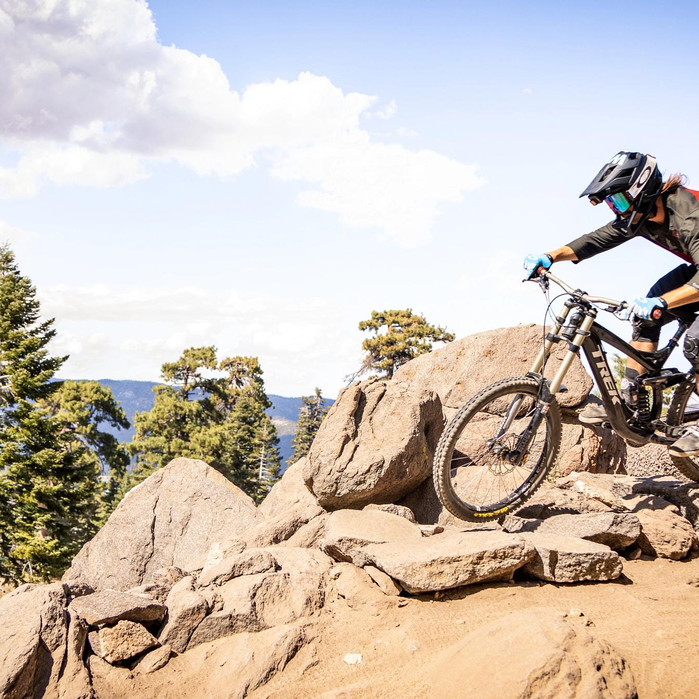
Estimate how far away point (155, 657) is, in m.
4.94
